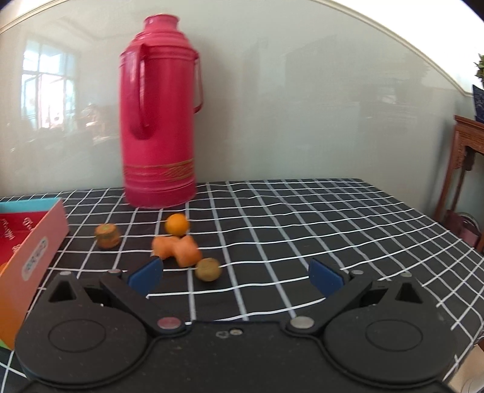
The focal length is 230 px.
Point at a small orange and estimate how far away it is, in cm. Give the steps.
Pixel: (177, 225)
Endpoints: (166, 231), (187, 219)
Span in pixels = sqrt((187 - 166)^2 + (231 - 219)^2) = 24 px
Real span: about 3.2 cm
Distance = focal length * real span / span in pixels = 230 * 3.2 / 24 = 30.7 cm
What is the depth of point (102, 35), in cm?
33.1
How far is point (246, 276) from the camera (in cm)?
23.2
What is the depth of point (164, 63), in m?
0.282
